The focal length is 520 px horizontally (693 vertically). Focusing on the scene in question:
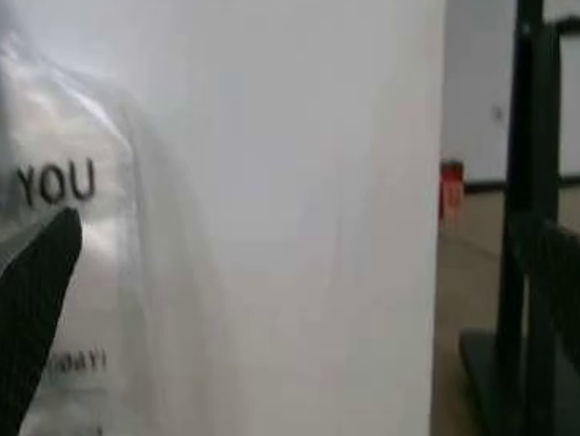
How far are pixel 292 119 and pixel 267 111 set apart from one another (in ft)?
0.096

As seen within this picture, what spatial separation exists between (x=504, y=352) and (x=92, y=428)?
89.6 cm

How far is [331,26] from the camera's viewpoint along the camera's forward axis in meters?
0.564

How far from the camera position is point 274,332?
0.598 metres

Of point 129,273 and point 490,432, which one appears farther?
point 490,432

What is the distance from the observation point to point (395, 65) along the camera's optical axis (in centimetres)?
58.8

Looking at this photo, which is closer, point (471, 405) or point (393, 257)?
point (393, 257)

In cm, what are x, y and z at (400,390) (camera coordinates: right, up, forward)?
(13.4, -15.9, 64.9)

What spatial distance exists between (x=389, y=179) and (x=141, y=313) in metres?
0.300

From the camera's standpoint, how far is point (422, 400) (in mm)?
657

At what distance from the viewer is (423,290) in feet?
2.087

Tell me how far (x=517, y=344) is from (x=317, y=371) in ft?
2.230

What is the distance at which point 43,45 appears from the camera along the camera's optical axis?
49.7 cm

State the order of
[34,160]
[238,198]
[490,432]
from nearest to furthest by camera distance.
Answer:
[34,160] < [238,198] < [490,432]

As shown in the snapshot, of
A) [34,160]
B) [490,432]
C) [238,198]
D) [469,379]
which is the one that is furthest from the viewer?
[469,379]

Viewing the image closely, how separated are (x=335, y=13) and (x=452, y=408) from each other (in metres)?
0.731

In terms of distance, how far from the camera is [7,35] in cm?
48.6

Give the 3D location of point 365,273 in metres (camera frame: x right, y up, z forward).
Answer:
(0.086, -0.048, 0.614)

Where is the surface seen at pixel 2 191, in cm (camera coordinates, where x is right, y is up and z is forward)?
(-27.9, 2.0, 47.1)

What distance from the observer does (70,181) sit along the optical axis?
0.479m

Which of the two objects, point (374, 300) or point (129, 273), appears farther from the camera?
point (374, 300)

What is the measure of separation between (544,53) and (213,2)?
2.253 ft

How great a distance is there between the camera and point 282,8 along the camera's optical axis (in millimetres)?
548
